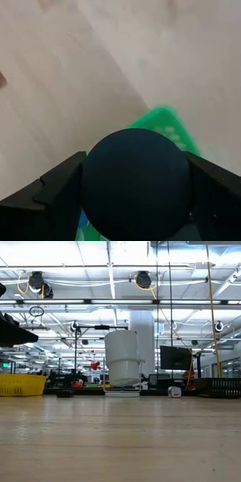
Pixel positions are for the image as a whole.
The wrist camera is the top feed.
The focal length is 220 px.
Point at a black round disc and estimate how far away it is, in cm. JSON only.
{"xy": [135, 176], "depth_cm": 8.1}
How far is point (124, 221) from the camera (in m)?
0.078
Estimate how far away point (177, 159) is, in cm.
8.6
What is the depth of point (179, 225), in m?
0.079
